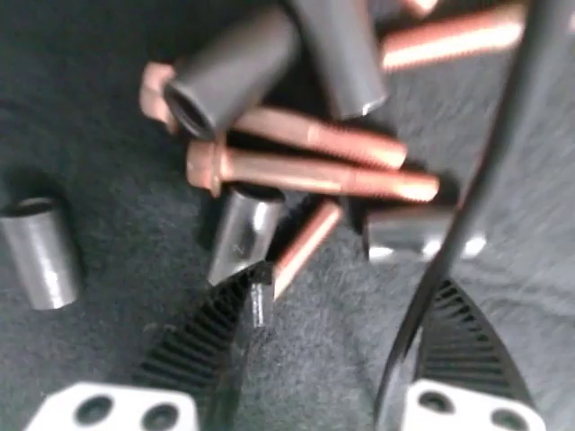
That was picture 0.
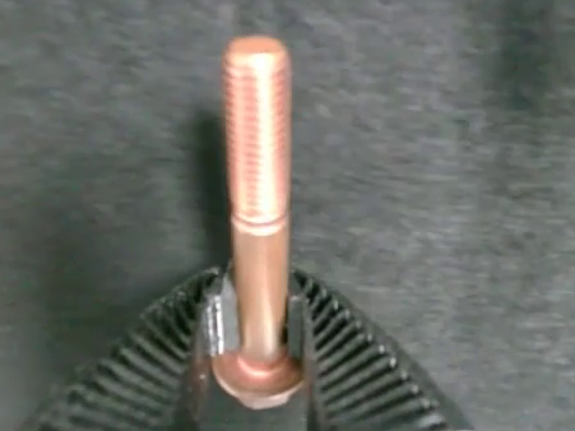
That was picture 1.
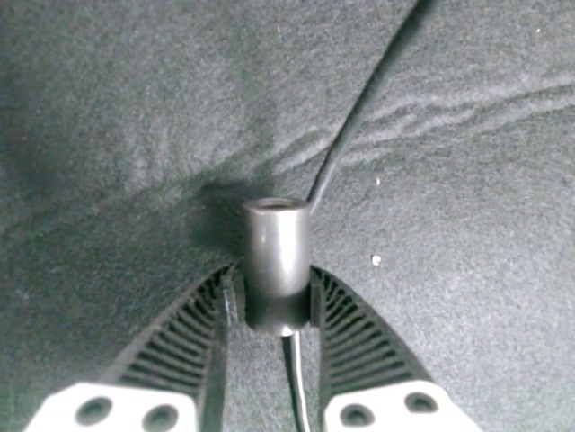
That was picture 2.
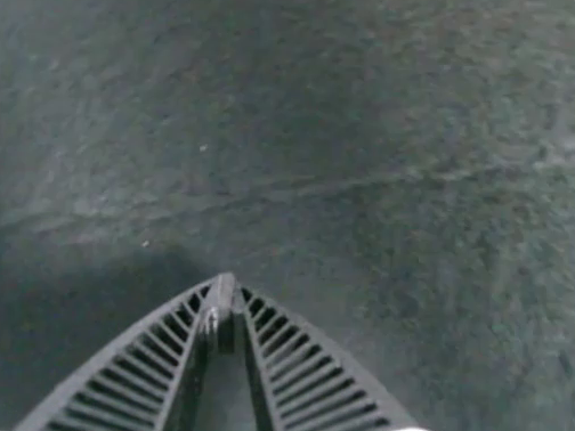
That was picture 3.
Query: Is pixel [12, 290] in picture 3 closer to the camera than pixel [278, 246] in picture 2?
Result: nope
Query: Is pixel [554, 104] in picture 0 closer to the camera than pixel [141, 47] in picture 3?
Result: yep
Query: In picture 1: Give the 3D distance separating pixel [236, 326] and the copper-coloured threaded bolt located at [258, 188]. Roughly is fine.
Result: about 4 centimetres
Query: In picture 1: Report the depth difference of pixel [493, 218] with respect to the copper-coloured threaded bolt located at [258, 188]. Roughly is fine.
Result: about 3 centimetres
